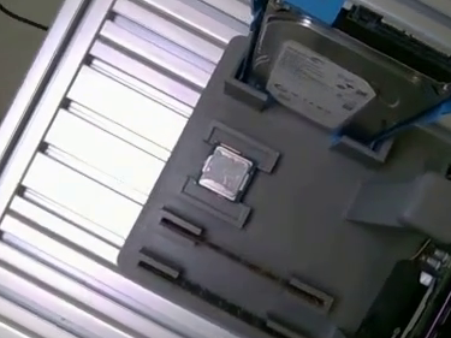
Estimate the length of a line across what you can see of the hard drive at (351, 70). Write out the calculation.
Real span ≈ 9.7 cm
Endpoints: (261, 25), (427, 108)
Span in the image = √((427 - 261)² + (108 - 25)²) = 186 px
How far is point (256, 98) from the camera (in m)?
0.336
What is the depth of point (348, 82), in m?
0.262
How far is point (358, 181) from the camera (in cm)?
36.8
